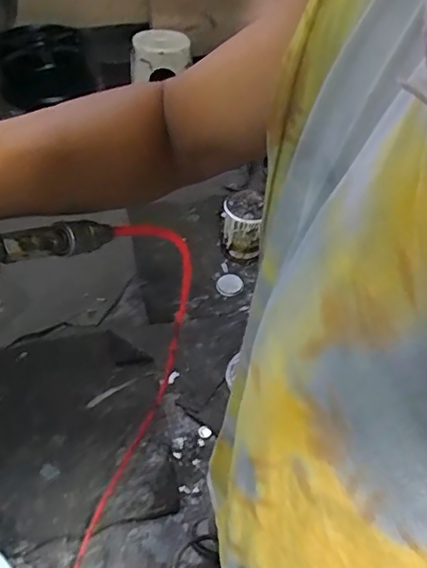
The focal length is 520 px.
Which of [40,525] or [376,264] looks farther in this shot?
[40,525]

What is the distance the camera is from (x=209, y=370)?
1.61 metres

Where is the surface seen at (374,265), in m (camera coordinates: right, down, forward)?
(0.061, -0.007, 0.192)

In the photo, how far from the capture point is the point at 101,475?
4.603 ft

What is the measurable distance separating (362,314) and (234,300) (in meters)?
1.64

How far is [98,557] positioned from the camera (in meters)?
1.27

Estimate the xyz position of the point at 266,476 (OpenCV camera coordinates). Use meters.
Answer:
(0.029, 0.106, 0.283)

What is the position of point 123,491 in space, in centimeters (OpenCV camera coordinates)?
(-23.8, 55.4, 138.2)

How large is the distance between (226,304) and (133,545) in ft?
2.72

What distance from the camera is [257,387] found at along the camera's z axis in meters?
0.29

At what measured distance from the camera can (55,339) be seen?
1.62 meters

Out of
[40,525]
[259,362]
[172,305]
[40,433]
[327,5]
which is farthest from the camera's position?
[172,305]

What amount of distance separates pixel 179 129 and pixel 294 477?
0.24 metres

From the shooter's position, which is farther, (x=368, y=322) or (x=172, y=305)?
(x=172, y=305)

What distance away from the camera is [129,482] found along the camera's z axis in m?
1.40

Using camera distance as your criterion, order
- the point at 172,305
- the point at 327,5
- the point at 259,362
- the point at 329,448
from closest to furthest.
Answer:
the point at 329,448, the point at 327,5, the point at 259,362, the point at 172,305

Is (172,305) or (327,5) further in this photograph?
(172,305)

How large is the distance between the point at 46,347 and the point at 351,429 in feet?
4.99

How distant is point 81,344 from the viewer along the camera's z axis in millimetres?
1647

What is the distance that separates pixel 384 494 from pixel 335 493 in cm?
3.3

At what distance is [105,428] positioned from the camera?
148.8cm

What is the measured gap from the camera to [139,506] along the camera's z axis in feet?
4.46

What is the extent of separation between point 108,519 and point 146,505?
0.10 meters
